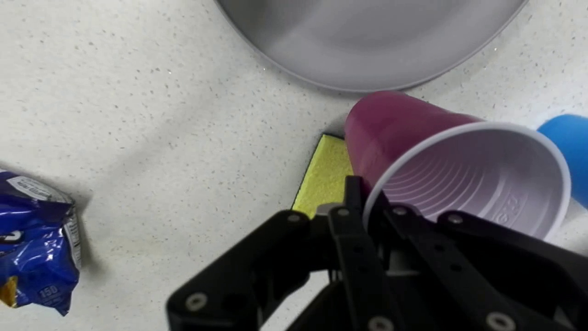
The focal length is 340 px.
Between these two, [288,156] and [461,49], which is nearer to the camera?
[461,49]

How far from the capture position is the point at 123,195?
324 millimetres

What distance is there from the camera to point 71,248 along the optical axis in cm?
32.3

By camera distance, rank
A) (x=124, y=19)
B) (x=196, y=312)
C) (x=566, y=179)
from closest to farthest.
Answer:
(x=196, y=312), (x=566, y=179), (x=124, y=19)

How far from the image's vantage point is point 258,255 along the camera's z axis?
0.330 ft

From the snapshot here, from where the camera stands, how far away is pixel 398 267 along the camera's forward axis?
115mm

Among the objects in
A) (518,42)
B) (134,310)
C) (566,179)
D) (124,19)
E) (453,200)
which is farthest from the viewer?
(134,310)

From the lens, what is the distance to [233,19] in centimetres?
25.1

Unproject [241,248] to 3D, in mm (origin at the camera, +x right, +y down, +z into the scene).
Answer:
(-17, 27, 104)

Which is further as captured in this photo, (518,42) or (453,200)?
(518,42)

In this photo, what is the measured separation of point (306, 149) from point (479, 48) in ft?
0.535

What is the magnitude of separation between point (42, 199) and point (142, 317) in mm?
195

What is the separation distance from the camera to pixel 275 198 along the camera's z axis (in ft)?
1.096

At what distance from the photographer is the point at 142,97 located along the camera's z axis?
0.284 m

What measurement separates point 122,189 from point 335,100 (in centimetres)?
21.8

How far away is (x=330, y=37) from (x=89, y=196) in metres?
0.268

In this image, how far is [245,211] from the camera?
13.35 inches

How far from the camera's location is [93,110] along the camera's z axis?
0.286 metres

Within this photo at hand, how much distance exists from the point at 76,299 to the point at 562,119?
1.747 feet

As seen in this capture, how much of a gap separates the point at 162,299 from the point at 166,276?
36mm

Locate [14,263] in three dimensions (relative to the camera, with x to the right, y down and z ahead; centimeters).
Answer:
(-25.0, 9.0, 29.6)

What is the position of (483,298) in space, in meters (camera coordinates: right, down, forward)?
(0.042, 0.031, 0.076)
